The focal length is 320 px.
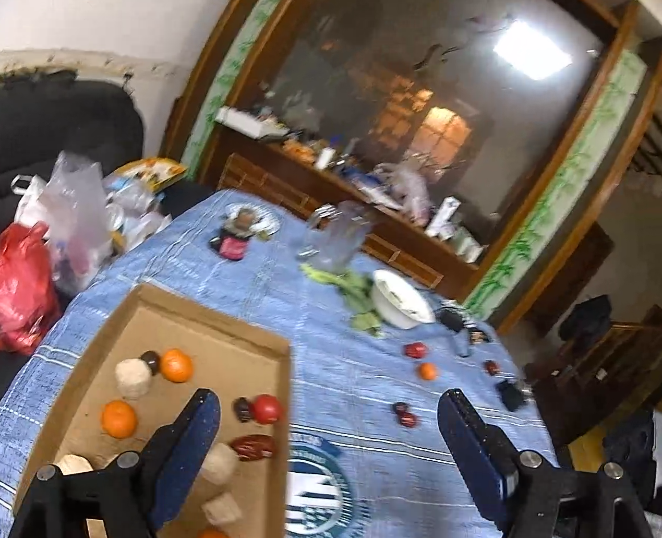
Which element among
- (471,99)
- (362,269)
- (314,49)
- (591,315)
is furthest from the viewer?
(591,315)

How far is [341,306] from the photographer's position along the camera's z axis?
0.584 m

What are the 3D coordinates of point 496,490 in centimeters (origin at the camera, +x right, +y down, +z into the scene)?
(4.2, 5.3, 5.7)

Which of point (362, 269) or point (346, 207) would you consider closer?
point (346, 207)

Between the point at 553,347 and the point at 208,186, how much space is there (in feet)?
16.555

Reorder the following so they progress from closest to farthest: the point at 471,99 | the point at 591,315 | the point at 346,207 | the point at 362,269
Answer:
the point at 346,207
the point at 362,269
the point at 471,99
the point at 591,315

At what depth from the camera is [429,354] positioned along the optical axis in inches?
23.71

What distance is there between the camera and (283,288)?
0.529m

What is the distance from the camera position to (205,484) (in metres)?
0.214

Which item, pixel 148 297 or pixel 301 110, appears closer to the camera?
pixel 148 297

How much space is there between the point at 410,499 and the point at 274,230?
0.578m

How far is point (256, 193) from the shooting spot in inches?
48.68

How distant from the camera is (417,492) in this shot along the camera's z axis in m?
0.311

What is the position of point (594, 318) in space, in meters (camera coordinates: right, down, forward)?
(2.516, 0.381, 2.270)

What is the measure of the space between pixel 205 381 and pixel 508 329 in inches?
50.43

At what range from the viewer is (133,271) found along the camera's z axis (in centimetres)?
37.0

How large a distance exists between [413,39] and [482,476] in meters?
1.419

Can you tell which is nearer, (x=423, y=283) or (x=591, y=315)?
(x=423, y=283)

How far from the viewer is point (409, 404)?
1.409 ft

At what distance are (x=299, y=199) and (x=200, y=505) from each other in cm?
109.3

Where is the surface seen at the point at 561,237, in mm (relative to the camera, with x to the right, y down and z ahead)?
(947, -157, 1073)

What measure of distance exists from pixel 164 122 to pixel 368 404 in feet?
5.406

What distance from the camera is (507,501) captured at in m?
0.053
